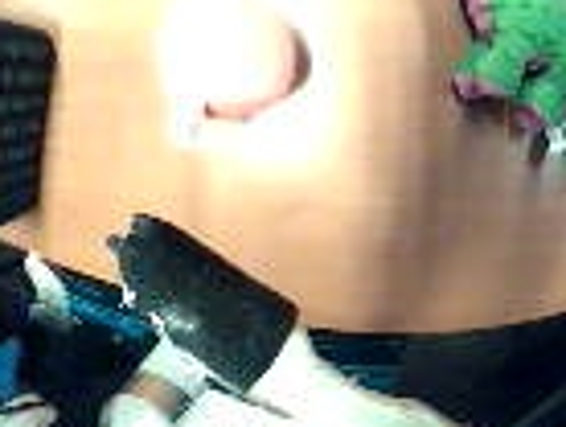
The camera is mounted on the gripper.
So how far away from us is pixel <47, 63> in this picture? Roughly is fine.
around 0.30 m
For this image, is pixel <362, 260> less than 0.3 m away from the camera?
no
Distance of pixel <198, 219> relative to pixel <47, 63>? Roughly is fine.
around 0.31 m
For the log: distance between pixel <268, 30> and pixel <182, 182>? Roughly is fine.
around 0.21 m
